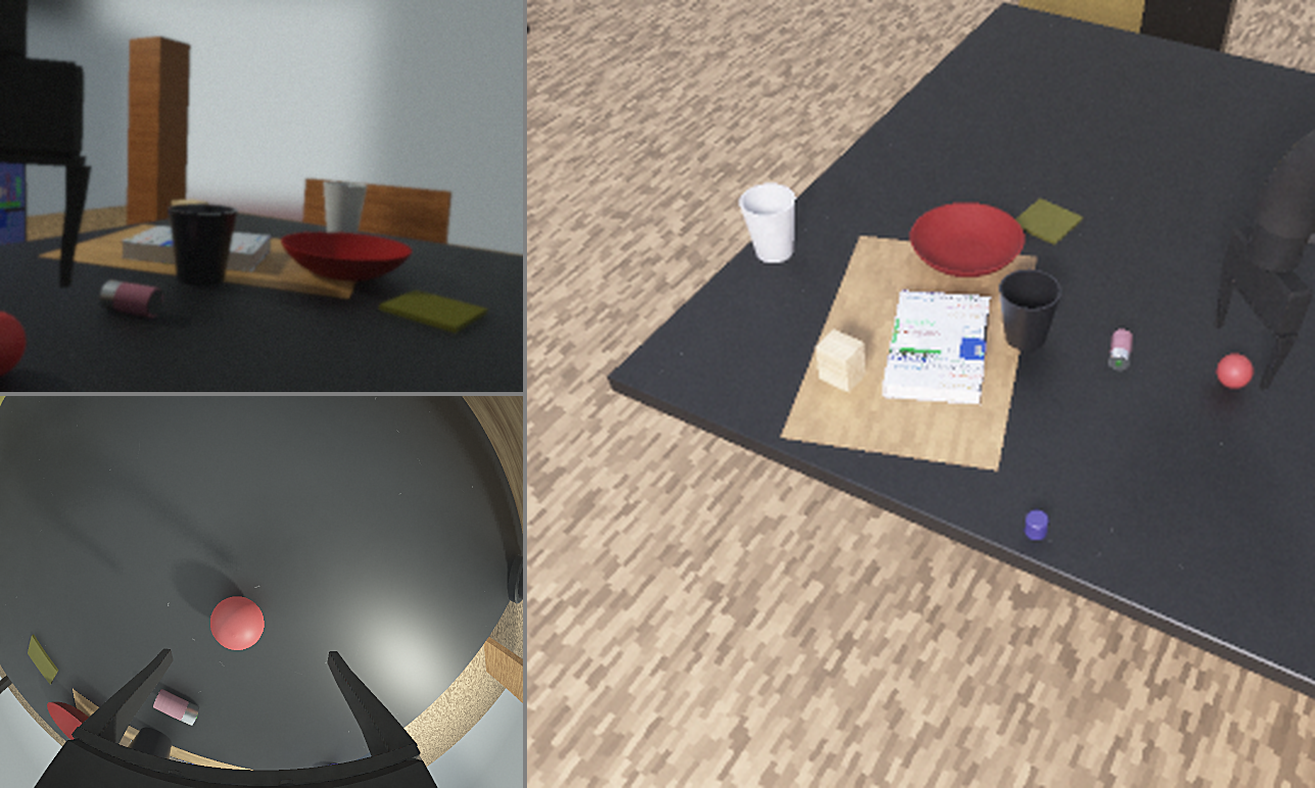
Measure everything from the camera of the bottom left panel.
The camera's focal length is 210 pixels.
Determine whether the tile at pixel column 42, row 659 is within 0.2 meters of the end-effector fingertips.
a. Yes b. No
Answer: b
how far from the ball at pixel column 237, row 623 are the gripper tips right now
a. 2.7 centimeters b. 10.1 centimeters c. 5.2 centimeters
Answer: a
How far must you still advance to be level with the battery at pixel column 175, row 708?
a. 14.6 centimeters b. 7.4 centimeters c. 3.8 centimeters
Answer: c
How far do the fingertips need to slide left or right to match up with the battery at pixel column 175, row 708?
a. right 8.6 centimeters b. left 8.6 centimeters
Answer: b
